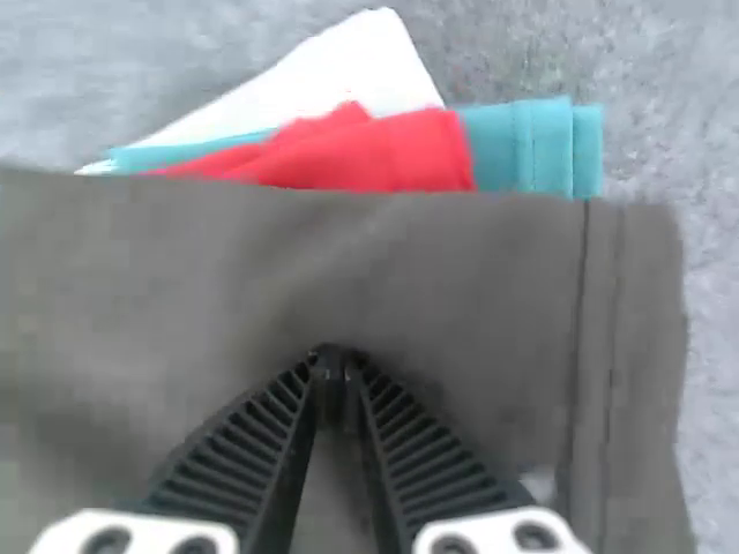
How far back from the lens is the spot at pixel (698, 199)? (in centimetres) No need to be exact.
21 cm.

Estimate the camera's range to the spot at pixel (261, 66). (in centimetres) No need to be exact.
21 cm.

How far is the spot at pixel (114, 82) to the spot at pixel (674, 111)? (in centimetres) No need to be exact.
22 cm.

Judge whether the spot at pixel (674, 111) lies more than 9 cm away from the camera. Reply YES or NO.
YES.

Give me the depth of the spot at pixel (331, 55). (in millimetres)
204 mm.

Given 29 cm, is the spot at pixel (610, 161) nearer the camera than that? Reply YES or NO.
YES.

